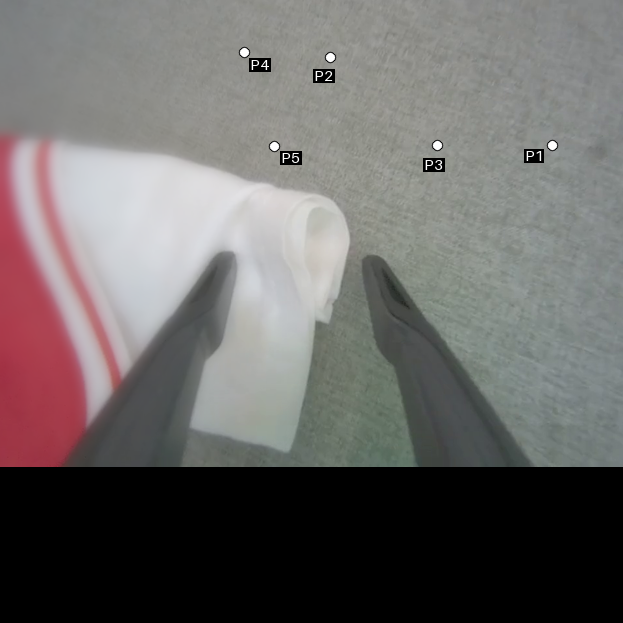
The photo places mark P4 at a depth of 126 mm.
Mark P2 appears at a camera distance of 125 mm.
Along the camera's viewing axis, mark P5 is 120 mm out.
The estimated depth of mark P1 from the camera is 116 mm.
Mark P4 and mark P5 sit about 42 mm from each other.
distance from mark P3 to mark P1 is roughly 39 mm
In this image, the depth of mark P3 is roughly 117 mm.
